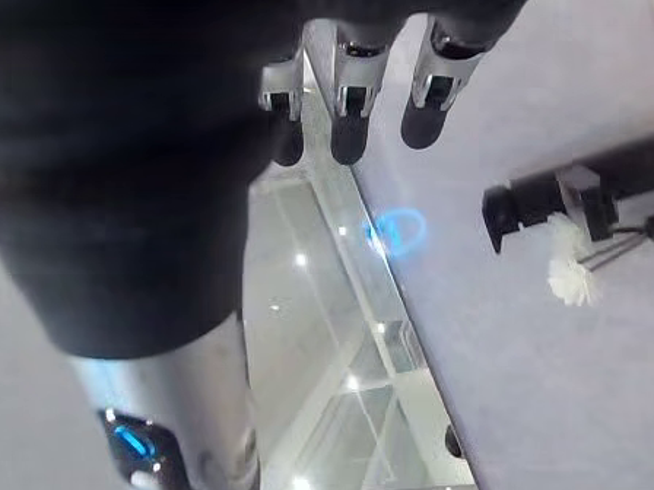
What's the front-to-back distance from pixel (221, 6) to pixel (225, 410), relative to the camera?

2.2 cm

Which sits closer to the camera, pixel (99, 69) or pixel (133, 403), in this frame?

pixel (99, 69)

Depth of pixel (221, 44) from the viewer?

5.3 cm

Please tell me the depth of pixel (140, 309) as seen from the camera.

5.9 cm

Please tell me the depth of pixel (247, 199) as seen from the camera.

6.8 cm

